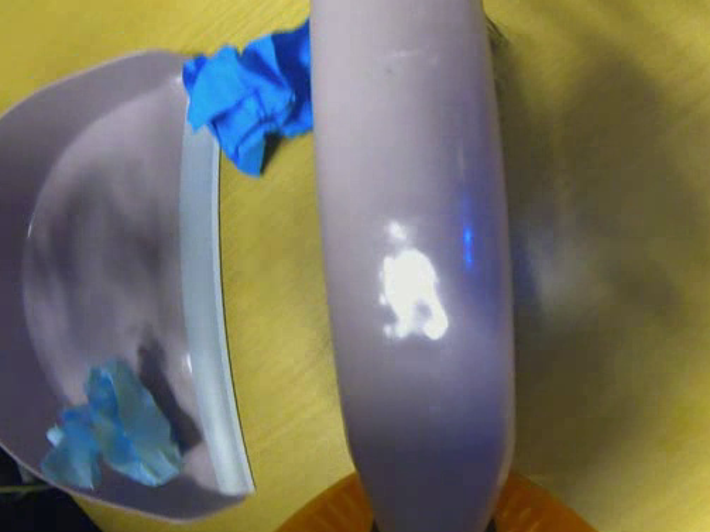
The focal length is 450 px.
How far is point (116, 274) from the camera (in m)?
0.177
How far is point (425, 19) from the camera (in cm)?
6.9
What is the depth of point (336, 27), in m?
0.073
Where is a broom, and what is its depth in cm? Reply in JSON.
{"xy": [414, 229], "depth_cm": 7.3}
